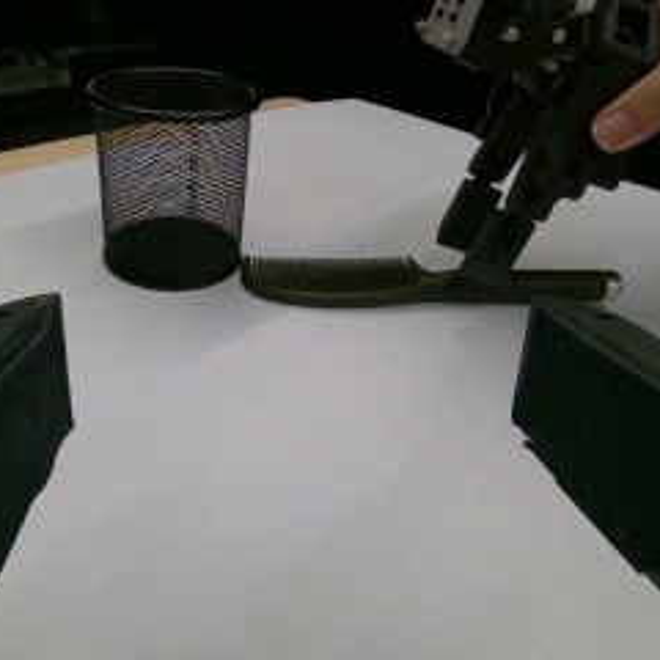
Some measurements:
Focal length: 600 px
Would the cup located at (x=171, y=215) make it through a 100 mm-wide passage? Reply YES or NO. YES
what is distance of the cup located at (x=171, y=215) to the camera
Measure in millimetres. 308 mm
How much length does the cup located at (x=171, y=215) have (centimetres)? 12.8 cm
